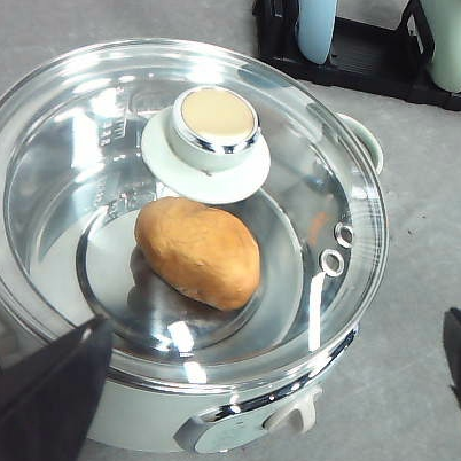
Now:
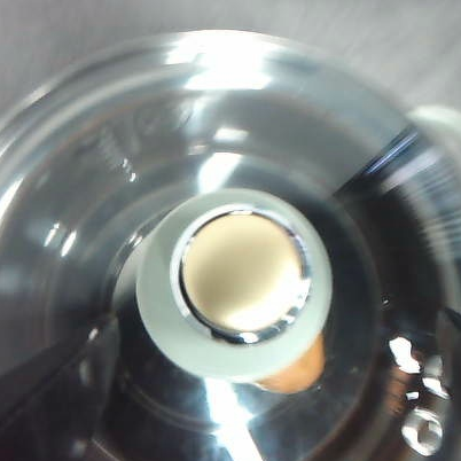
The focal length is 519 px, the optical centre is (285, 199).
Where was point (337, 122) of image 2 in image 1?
[274, 108]
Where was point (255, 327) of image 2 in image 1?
[226, 143]
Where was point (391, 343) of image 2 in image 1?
[313, 284]
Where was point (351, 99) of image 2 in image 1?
[283, 91]
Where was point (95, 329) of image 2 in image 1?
on the gripper
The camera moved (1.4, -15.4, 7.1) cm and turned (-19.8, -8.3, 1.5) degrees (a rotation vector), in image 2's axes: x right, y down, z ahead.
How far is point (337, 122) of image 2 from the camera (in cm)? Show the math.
In image 1: (274, 108)
Lens distortion: small
Without the rotation = (274, 108) rotated by (19.8, 8.3, -1.5) degrees = (349, -100)
Disparity in y = -100 - 122 = -222 px
Pixels from centre = -100 - 199 = -299 px
Depth = (focal length × move down - pixels from centre × move ahead) / disparity = (519 × (-15.4) - (-299) × 7.1) / (-222) = (-7992.6 - (-2122.9)) / (-222) = -5869.7 / (-222) = 26.4 cm
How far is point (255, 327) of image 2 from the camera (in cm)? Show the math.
In image 1: (226, 143)
Lens distortion: small
Without the rotation = (226, 143) rotated by (19.8, 8.3, -1.5) degrees = (296, -52)
Disparity in y = -52 - 327 = -379 px
Pixels from centre = -52 - 199 = -251 px
Depth = (focal length × move down - pixels from centre × move ahead) / disparity = (519 × (-15.4) - (-251) × 7.1) / (-379) = (-7992.6 - (-1782.1)) / (-379) = -6210.5 / (-379) = 16.4 cm
